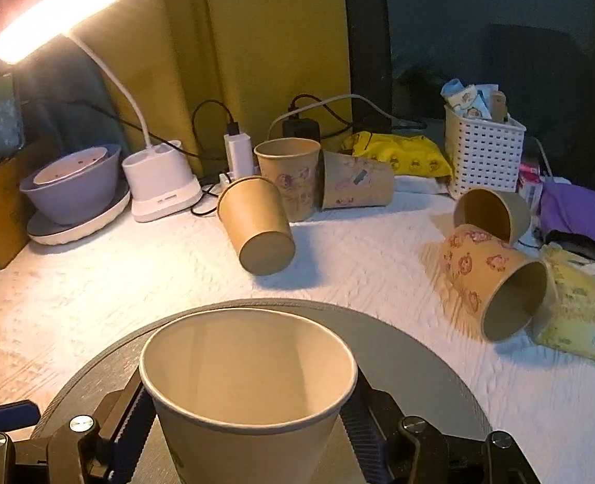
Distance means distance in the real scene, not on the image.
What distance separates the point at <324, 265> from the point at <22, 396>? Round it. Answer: Roughly 30 cm.
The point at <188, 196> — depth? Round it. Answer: Roughly 41 cm.
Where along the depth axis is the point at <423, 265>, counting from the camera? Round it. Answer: Roughly 29 cm.
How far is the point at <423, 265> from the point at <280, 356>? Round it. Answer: Roughly 22 cm.
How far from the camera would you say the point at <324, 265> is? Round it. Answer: Roughly 30 cm.
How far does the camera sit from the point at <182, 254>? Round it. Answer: Roughly 33 cm.
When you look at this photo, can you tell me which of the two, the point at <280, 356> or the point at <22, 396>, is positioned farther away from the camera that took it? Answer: The point at <22, 396>.
